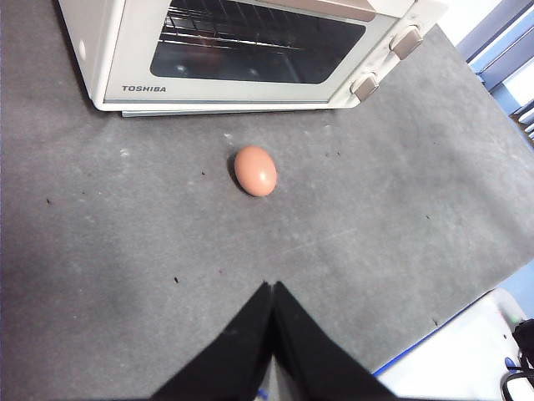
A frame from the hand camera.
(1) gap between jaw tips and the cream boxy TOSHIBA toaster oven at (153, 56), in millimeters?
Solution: 271 millimeters
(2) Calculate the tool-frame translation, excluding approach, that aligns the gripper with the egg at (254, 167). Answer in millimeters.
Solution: left: 21 millimeters, down: 38 millimeters
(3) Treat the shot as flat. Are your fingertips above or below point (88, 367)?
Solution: above
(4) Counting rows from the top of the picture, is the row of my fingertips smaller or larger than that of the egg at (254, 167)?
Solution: larger
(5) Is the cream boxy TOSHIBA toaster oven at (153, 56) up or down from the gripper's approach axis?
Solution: up
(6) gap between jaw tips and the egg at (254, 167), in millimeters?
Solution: 293 millimeters
